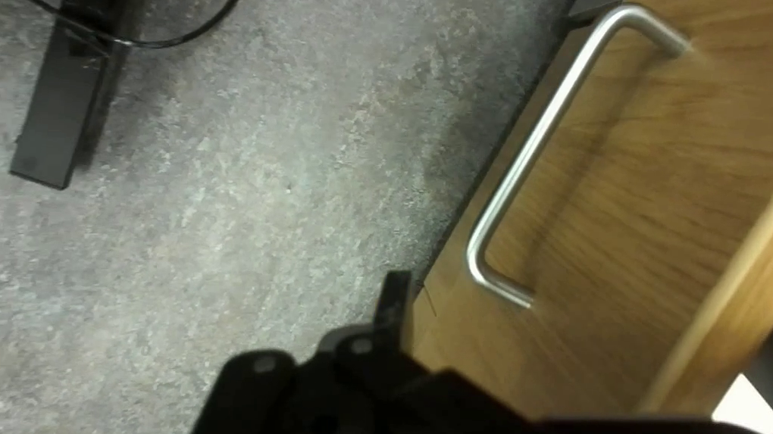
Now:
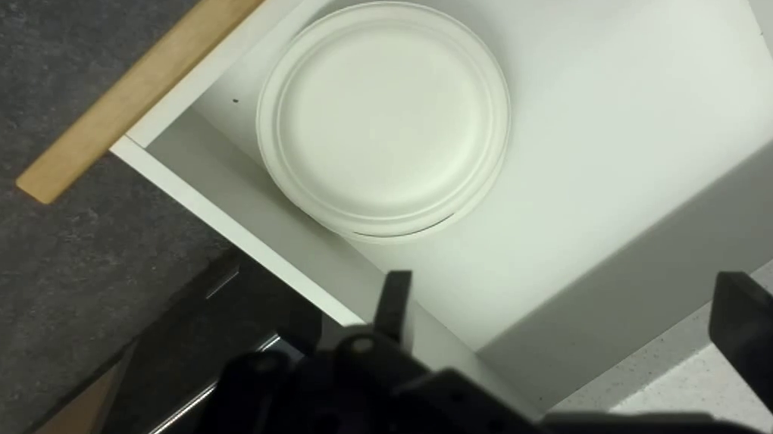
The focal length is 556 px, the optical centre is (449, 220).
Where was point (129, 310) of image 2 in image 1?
out of view
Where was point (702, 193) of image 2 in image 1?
out of view
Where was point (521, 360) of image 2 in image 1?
out of view
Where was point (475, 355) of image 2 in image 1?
out of view
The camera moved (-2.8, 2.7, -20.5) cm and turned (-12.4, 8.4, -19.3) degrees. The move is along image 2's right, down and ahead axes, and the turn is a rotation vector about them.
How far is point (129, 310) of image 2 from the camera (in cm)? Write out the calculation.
In image 1: out of view, so can't triangulate
Depth by eye ≈ 128.1 cm
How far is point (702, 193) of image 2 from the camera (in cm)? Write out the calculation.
In image 1: out of view, so can't triangulate
Depth by eye ≈ 48.6 cm
